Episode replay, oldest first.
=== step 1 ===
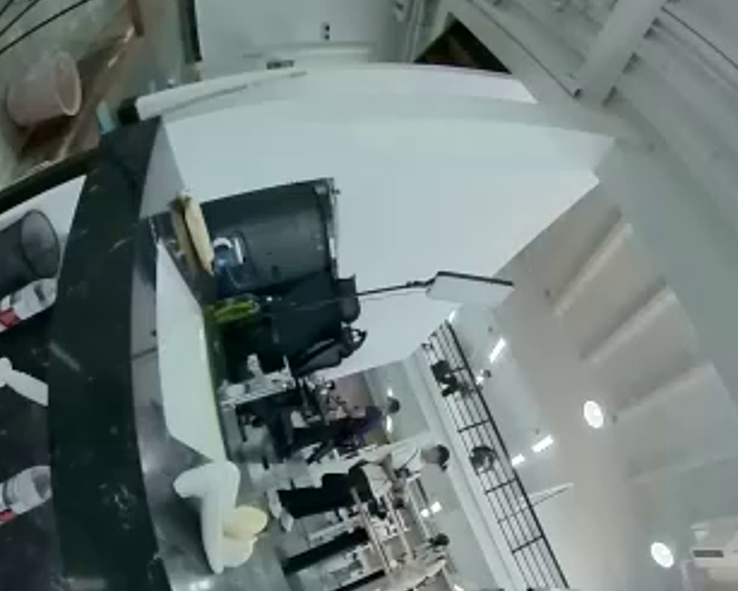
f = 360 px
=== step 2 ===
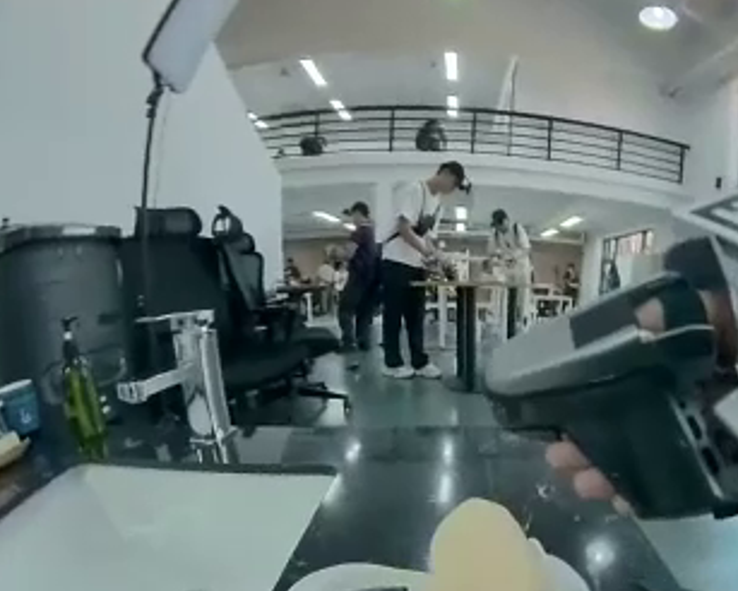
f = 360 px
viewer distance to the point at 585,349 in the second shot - 13 centimeters
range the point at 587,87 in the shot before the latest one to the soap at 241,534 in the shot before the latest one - 268 centimeters
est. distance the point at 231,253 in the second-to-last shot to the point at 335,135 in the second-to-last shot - 68 centimeters
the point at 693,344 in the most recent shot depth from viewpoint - 11 centimeters
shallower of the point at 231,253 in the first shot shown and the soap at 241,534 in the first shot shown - The soap at 241,534 in the first shot shown
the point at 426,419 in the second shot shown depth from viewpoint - 215 centimeters
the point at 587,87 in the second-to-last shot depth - 198 centimeters
